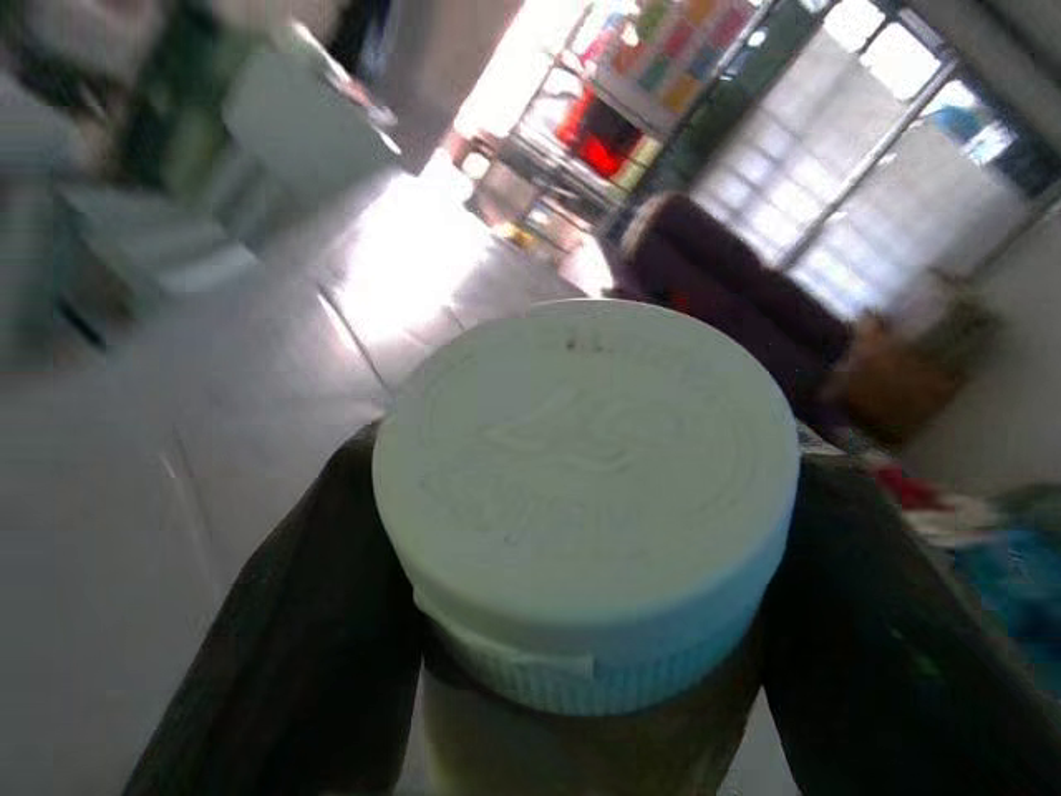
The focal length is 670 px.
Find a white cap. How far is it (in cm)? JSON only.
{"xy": [587, 463], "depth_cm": 6.3}
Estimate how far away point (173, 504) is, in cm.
19.8
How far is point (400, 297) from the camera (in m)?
0.43
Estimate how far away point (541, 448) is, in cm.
6.5
